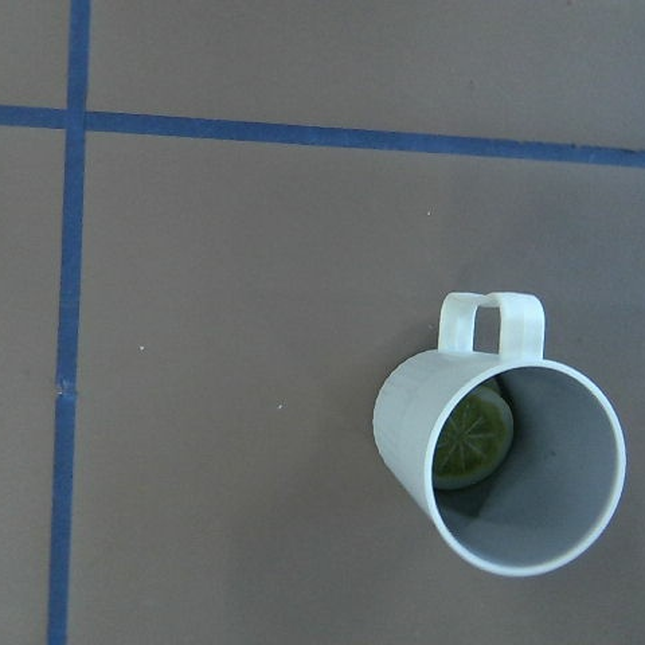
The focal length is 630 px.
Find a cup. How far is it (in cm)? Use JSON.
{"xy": [566, 429], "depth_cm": 28.7}
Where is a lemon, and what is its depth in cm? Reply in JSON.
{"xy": [473, 442], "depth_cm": 32.5}
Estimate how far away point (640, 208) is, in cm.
34.7
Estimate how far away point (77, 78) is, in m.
0.312
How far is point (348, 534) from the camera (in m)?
0.337
